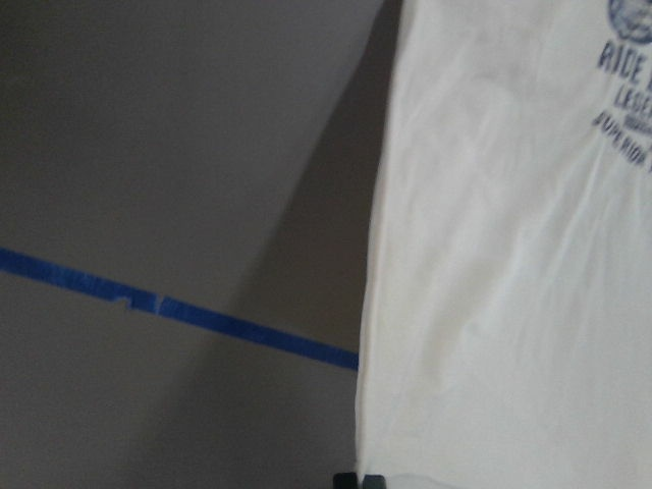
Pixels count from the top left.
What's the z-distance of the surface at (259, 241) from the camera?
About 0.26 meters from the camera.

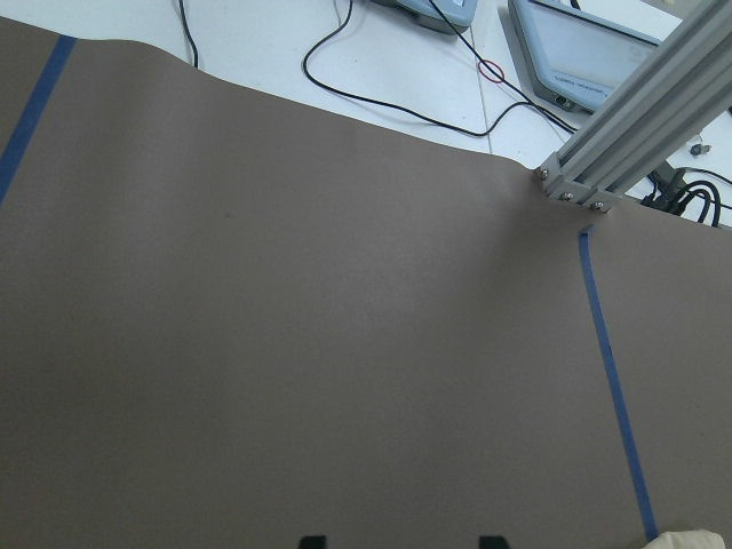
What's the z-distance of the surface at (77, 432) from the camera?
About 0.24 meters from the camera.

